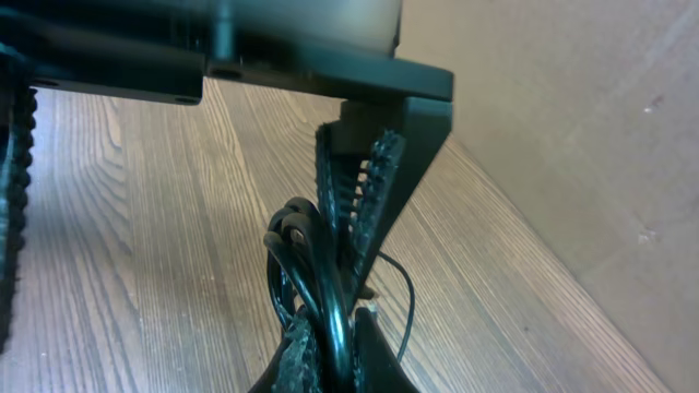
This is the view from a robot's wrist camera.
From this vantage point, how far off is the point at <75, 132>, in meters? 0.509 m, roughly.
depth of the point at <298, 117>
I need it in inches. Around 24.1 in.
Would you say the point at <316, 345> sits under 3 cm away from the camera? no
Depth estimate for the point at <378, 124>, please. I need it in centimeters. That's 11.1 cm.
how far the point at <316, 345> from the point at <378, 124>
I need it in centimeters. Roughly 6.7 cm in a straight line.
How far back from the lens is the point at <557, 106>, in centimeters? About 47.5 cm from the camera.
